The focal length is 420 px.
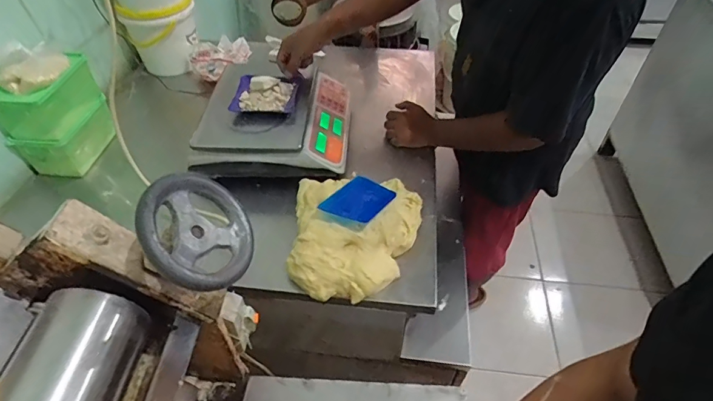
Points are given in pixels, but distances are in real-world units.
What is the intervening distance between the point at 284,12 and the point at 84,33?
655 mm

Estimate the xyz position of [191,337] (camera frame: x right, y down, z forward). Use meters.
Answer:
(-0.194, 0.161, 0.497)

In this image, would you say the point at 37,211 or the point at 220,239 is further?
the point at 37,211

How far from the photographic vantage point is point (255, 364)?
0.79m

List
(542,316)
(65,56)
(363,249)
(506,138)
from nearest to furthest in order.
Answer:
(363,249)
(506,138)
(65,56)
(542,316)

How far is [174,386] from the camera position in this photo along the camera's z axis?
0.46 m

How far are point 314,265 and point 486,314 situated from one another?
1.11m

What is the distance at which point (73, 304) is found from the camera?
0.45 metres

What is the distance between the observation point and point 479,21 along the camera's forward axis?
2.739 feet

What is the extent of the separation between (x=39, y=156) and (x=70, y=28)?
35.7 cm

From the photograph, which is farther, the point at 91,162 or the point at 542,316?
the point at 542,316

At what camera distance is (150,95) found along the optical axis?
3.974 ft

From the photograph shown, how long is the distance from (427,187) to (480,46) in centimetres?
32.7

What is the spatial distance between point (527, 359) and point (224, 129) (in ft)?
4.33

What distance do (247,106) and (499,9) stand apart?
1.765ft

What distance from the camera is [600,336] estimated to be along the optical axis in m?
1.60

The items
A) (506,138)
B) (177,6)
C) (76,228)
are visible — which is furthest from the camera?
(177,6)

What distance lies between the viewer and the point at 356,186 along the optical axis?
2.630ft

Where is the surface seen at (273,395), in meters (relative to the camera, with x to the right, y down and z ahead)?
(-0.136, 0.320, 0.692)

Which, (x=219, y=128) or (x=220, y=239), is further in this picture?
(x=219, y=128)

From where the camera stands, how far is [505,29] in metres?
0.82

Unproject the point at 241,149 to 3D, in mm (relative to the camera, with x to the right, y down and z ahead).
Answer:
(-239, -105, 875)

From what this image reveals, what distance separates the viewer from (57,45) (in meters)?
1.02
